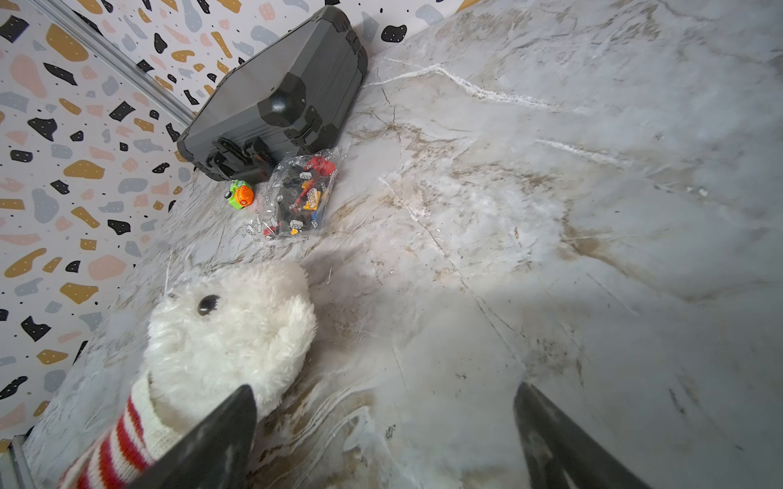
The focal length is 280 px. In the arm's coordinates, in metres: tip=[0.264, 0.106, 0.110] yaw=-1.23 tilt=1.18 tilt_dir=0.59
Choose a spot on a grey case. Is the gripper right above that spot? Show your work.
Grey case: pixel (276, 96)
Where the gripper would land: (466, 424)
Error right in the image ≈ -0.142 m
Error up in the image ≈ 0.317 m
Image right, in the arm's axes = (cos(yaw), sin(yaw)) = (cos(-1.23), sin(-1.23)) = (0.334, -0.942)
Image up, in the arm's axes = (-sin(yaw), cos(yaw)) = (0.942, 0.334)
Move = error right × image right + error up × image up = -0.142 × (0.334, -0.942) + 0.317 × (0.942, 0.334) = (0.251, 0.240) m
Goal = tip + move = (0.264, 0.106) + (0.251, 0.240) = (0.515, 0.346) m
Length of the move = √(0.251² + 0.240²) = 0.347 m
Lined up (within 0.02 m)? 0.347 ≥ 0.02, so no
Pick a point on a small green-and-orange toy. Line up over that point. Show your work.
Small green-and-orange toy: pixel (241, 194)
Where the gripper would land: (466, 424)
Error right in the image ≈ -0.300 m
Error up in the image ≈ 0.308 m
Image right, in the arm's axes = (cos(yaw), sin(yaw)) = (cos(-1.23), sin(-1.23)) = (0.334, -0.942)
Image up, in the arm's axes = (-sin(yaw), cos(yaw)) = (0.942, 0.334)
Move = error right × image right + error up × image up = -0.300 × (0.334, -0.942) + 0.308 × (0.942, 0.334) = (0.190, 0.385) m
Goal = tip + move = (0.264, 0.106) + (0.190, 0.385) = (0.454, 0.491) m
Length of the move = √(0.190² + 0.385²) = 0.429 m
Lined up before the move (within 0.02 m)? 0.429 ≥ 0.02, so no
